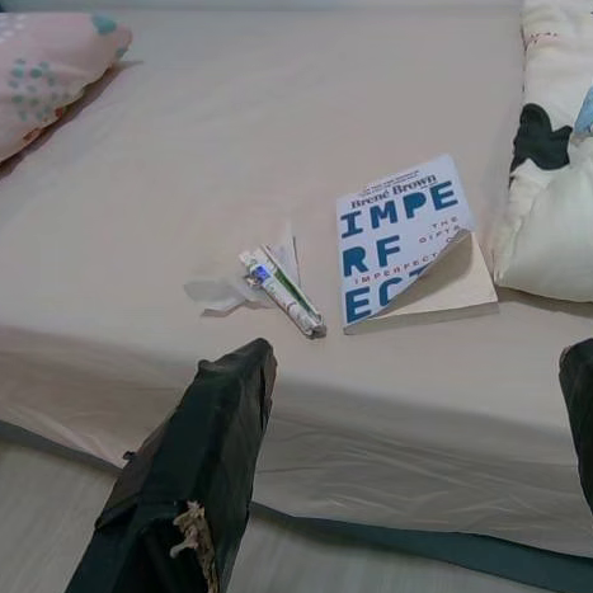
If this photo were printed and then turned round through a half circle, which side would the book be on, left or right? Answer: Left
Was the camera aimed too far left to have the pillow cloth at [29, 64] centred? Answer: No
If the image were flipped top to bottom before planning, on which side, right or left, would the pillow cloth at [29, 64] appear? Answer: Left
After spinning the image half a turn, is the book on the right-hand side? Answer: No
